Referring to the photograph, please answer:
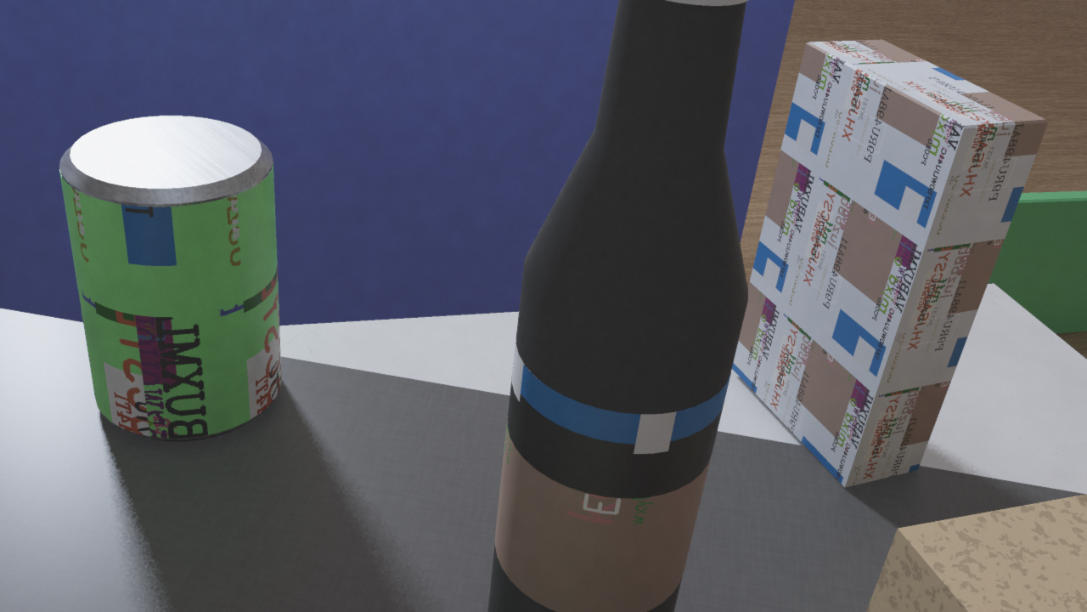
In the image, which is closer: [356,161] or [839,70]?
[839,70]

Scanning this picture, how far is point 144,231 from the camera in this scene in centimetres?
35.3

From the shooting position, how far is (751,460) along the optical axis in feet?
1.420

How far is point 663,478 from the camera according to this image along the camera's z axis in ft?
0.898

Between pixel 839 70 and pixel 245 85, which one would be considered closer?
pixel 839 70

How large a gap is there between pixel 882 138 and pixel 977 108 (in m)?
0.033

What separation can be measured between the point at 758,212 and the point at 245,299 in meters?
2.221

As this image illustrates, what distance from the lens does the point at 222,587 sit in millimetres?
346

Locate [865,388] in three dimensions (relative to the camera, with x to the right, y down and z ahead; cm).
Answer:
(12.6, 3.2, 40.3)

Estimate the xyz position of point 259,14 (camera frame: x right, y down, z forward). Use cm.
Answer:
(-19.7, -20.1, 71.2)

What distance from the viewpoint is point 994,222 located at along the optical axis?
0.373m

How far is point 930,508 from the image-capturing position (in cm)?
41.8

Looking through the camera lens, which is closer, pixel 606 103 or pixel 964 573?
pixel 606 103

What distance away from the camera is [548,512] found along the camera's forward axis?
0.284 metres

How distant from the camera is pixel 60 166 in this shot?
365 mm

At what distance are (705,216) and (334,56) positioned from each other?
55.3cm

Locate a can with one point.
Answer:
(176, 274)

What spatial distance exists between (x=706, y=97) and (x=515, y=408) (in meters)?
0.102
